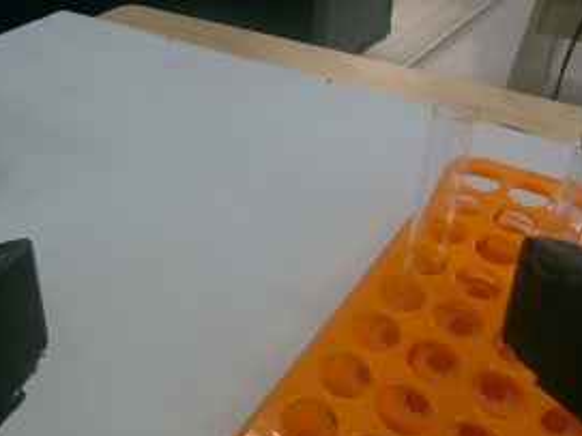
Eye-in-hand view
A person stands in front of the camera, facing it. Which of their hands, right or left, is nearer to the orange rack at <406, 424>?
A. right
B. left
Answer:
B
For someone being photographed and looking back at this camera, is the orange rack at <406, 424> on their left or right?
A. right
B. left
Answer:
B
